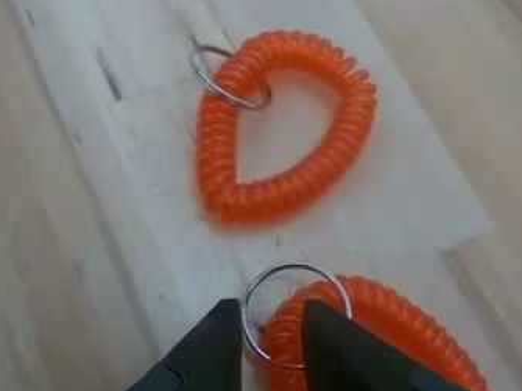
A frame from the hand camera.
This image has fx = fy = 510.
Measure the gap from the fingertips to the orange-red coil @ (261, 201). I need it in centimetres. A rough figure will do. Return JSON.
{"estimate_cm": 3}
